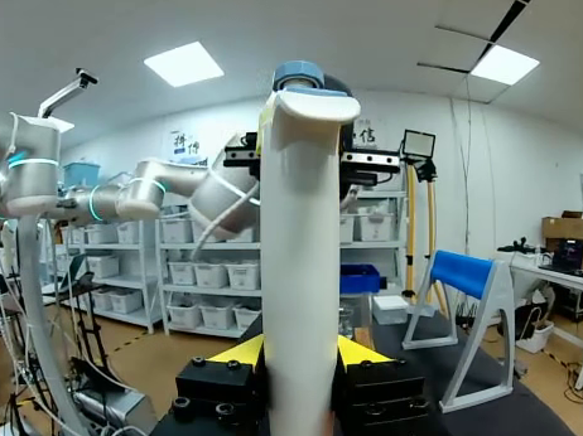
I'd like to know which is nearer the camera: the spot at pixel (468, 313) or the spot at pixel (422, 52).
The spot at pixel (422, 52).
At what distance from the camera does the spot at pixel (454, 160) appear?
250 cm.
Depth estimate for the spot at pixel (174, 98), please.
274 cm.
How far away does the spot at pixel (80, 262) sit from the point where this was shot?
140 cm.
